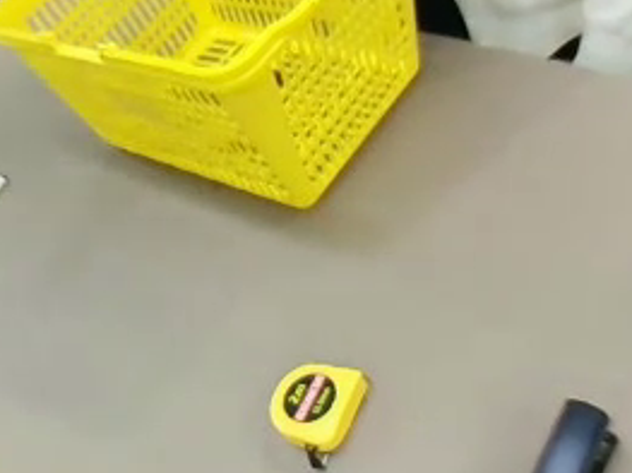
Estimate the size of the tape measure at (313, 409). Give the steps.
Real span ≈ 6.2 cm
Endpoints: (291, 443), (341, 367)
Span in the image = √((341 - 291)² + (443 - 367)²) = 91 px
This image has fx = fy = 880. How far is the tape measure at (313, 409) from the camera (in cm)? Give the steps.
Depth = focal length × real span / span in the image = 880 × 6.2 / 91 = 60.0 cm
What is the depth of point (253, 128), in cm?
63.5
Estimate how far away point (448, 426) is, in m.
0.574
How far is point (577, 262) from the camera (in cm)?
59.2
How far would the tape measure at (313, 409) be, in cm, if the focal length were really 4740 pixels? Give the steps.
Depth = focal length × real span / span in the image = 4740 × 6.2 / 91 = 322.9 cm
